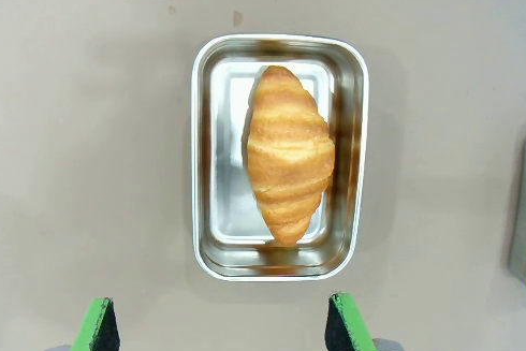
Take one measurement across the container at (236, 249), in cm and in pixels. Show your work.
Actual span ≈ 13.1 cm
Edges: (191, 157), (364, 157)
Apparent span = 364 - 191 = 173 px
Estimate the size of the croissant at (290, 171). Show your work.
Actual span ≈ 14.0 cm
Edges: (290, 73), (290, 245)
Apparent span = 245 - 73 = 172 px
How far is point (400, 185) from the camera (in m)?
0.330
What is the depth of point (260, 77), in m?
0.290
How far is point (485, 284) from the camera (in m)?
0.359
